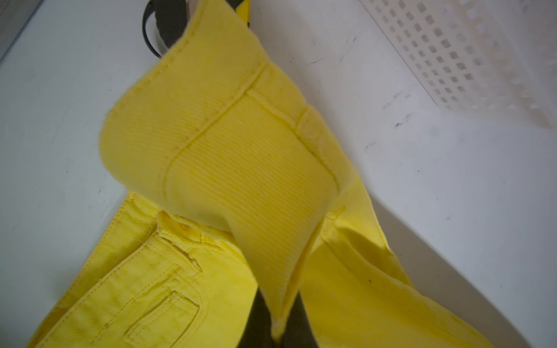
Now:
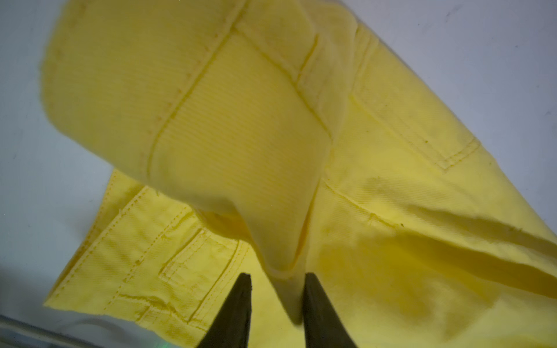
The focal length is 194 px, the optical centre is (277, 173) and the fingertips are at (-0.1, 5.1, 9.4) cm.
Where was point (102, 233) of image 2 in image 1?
[80, 299]
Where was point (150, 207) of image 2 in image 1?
[126, 277]
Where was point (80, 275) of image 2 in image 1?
[54, 339]
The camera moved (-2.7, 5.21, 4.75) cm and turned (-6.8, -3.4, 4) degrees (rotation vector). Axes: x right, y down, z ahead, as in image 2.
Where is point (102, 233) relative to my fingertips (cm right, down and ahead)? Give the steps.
Same point in image 1: (80, 299)
Lens distortion: small, but non-square pixels can throw off triangulation
Depth ≈ 13.7 cm
Right of the camera ≈ -12.4 cm
Down from the camera ≈ 3.9 cm
From the fingertips = (right, down, depth) - fingertips = (-12.4, 3.9, 13.7) - (-0.1, 5.1, 9.4) = (-12.3, -1.2, 4.3) cm
Between the fingers? no
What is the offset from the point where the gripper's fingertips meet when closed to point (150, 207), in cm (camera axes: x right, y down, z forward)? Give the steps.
Same point in image 1: (126, 277)
Lens distortion: small, but non-square pixels can throw off triangulation
Depth ≈ 14.5 cm
Right of the camera ≈ -9.5 cm
Down from the camera ≈ 2.3 cm
From the fingertips = (right, down, depth) - fingertips = (-9.5, 2.3, 14.5) - (-0.1, 5.1, 9.4) = (-9.4, -2.8, 5.1) cm
Between the fingers? no
